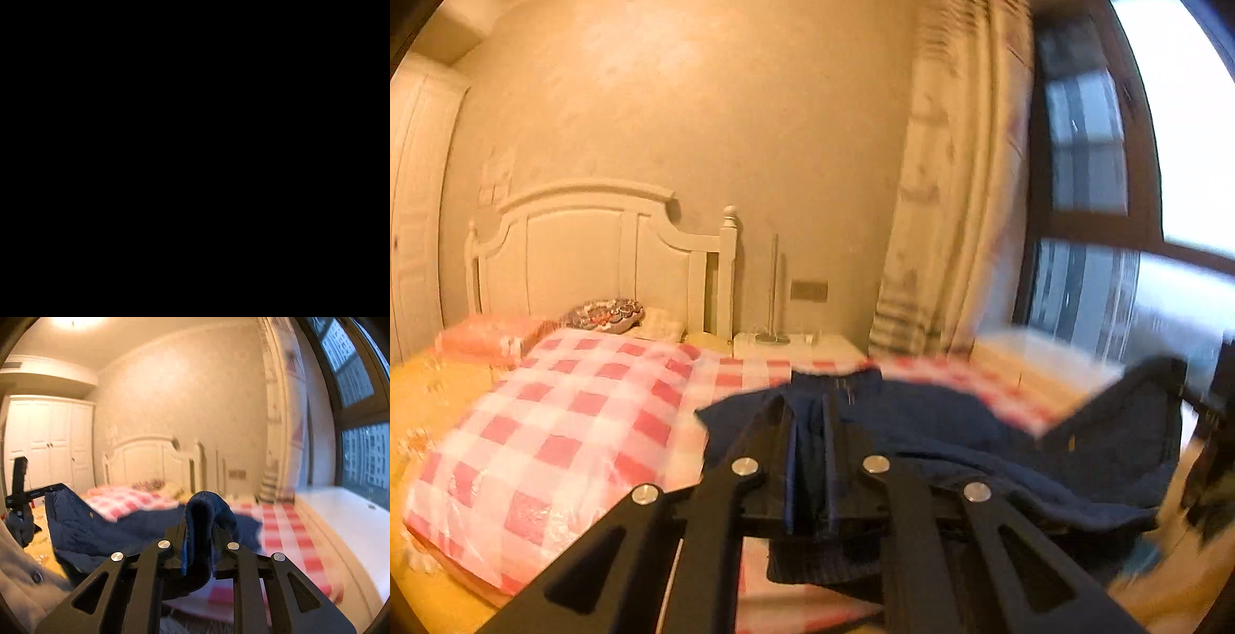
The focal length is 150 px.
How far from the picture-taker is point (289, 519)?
1.756 ft

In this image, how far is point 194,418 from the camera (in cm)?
151.3

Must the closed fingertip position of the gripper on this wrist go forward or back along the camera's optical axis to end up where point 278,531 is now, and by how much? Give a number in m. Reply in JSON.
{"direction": "forward", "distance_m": 0.332}

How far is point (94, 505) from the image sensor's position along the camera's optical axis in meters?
0.662

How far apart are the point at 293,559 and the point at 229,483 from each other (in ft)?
3.991

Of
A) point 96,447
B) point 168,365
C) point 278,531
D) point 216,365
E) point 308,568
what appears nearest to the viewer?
point 308,568

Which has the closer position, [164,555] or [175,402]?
[164,555]

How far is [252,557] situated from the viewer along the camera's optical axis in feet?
0.220

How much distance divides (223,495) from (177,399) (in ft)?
3.878

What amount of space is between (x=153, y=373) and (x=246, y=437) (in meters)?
1.458

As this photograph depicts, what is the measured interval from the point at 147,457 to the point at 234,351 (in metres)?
1.652

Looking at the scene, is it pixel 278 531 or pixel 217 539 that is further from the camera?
pixel 278 531

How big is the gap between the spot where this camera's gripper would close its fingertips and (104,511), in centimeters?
67.5

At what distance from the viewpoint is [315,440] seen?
73.5 centimetres

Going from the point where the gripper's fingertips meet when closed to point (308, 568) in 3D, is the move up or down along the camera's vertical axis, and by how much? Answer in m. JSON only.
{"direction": "down", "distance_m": 0.192}

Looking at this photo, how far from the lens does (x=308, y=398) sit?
0.687 meters

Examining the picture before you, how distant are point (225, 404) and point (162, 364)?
1043 mm

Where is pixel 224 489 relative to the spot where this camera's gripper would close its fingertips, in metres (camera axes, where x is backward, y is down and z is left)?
(-1.398, 0.081, -0.288)

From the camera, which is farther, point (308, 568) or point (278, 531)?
point (278, 531)

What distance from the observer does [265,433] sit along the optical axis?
4.268 ft

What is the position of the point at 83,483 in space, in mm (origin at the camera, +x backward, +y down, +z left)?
(-2022, 89, 1891)

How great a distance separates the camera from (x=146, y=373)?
161.4 cm

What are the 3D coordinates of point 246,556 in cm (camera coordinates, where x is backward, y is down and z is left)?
(-6.8, 4.1, -2.6)

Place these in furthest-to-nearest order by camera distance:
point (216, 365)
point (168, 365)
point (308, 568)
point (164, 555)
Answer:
point (168, 365), point (216, 365), point (308, 568), point (164, 555)

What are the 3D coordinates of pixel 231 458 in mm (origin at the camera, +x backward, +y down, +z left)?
(-1461, -197, -350)

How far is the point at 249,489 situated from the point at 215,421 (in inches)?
30.45

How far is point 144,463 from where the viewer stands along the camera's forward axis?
176.3 centimetres
